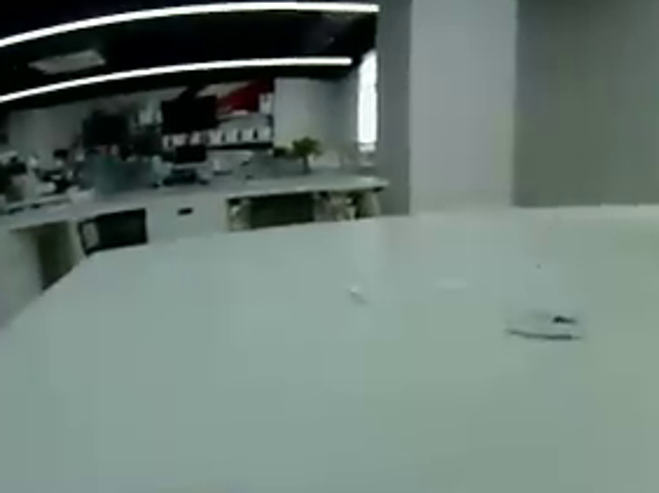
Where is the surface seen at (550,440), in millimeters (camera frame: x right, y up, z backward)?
(116, -106, -235)

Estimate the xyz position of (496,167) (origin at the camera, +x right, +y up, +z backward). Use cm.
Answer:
(99.5, 49.4, -285.9)

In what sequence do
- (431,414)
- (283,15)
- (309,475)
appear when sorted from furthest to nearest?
(283,15)
(431,414)
(309,475)

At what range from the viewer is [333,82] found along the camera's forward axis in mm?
5664

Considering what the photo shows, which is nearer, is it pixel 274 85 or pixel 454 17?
pixel 454 17

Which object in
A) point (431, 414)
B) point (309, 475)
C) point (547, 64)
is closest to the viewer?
point (309, 475)

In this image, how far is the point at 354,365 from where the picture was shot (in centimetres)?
36.1

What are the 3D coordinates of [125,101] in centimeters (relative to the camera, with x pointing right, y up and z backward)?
(-250.0, 168.6, -535.0)

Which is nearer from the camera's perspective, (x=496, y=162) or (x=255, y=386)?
(x=255, y=386)

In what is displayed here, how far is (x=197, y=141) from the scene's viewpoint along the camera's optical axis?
505.2 cm

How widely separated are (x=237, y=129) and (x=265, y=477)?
5.48m

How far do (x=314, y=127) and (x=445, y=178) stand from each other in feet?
10.96

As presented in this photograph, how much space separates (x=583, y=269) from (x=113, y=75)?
5650 mm

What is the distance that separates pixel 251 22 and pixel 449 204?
356.4cm

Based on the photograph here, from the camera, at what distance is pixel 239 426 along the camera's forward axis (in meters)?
0.29

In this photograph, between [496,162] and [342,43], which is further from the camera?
[342,43]

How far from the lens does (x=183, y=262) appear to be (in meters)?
0.80

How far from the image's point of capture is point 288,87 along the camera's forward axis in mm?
5579

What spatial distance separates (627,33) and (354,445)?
3.27 m

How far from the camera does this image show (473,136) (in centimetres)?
279.9

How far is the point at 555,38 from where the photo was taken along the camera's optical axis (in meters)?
3.24

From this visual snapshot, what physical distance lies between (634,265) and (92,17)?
16.109 ft

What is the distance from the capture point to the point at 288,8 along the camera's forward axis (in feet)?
14.79
